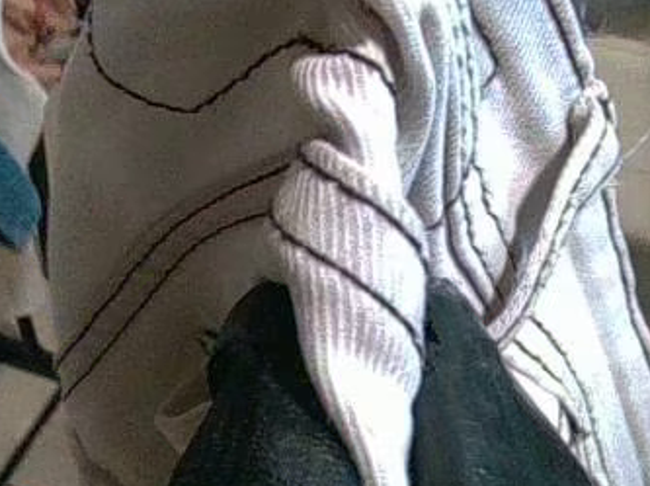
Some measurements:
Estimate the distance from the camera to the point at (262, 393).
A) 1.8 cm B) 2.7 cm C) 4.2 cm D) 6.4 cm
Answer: D)
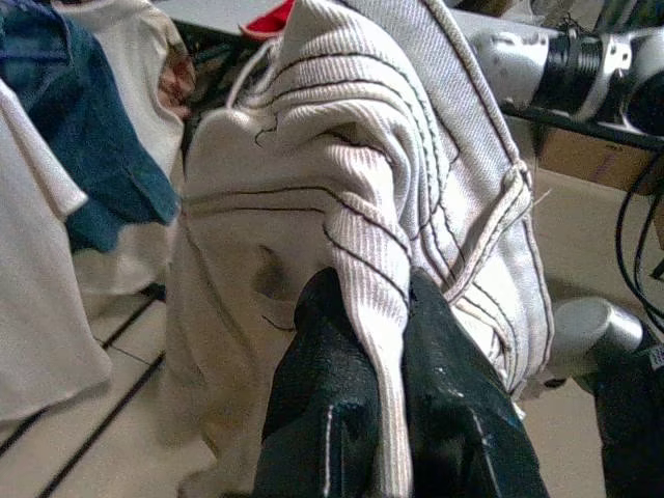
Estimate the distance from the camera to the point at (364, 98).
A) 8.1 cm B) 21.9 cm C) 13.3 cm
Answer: A)
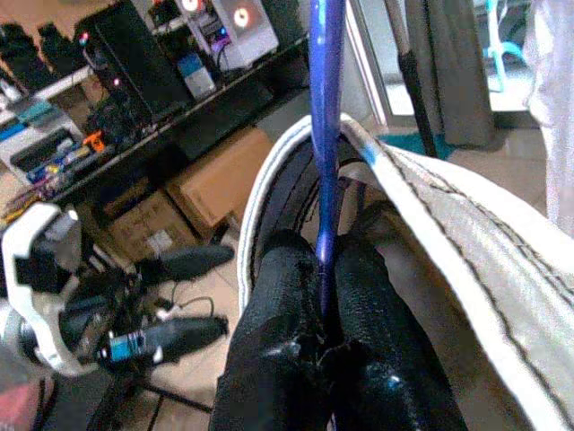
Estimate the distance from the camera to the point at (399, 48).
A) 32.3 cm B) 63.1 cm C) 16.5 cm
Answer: B)
